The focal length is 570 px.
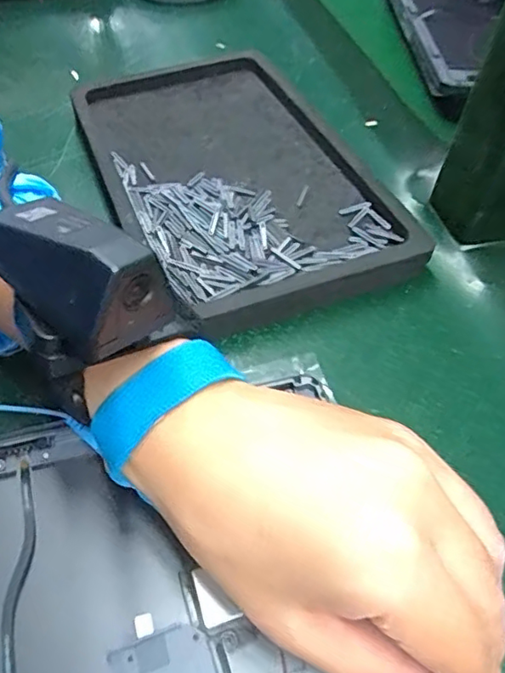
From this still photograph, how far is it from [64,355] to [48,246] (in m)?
0.035

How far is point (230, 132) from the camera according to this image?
390 mm

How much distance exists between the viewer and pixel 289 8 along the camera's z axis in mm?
530

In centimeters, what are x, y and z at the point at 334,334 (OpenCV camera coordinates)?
(4.2, -0.2, 30.3)

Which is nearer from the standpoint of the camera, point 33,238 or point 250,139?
point 33,238

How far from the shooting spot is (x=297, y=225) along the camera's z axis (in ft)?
1.087

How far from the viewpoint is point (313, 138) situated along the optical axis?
1.261 feet

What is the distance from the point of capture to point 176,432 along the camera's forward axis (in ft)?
0.587

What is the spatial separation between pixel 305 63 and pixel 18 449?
397mm

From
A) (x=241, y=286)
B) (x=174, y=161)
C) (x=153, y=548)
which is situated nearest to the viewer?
(x=153, y=548)

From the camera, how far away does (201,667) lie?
18.2 cm

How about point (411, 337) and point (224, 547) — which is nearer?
point (224, 547)

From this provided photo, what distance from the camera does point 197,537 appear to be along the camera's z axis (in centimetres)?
17.2

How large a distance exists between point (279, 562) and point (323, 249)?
0.199 m

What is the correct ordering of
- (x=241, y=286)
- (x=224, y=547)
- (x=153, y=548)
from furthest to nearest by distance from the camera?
(x=241, y=286)
(x=153, y=548)
(x=224, y=547)

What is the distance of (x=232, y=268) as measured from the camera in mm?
306

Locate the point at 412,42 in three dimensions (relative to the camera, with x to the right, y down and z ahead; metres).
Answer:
(0.132, -0.246, 0.476)

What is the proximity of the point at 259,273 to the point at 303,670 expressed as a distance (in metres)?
0.182

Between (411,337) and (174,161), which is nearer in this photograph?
(411,337)

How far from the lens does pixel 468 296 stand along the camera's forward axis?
316 millimetres

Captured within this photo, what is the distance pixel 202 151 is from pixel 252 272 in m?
0.125

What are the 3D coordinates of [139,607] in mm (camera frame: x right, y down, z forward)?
(-39, 93, 198)

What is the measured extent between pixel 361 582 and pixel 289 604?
1.15 inches
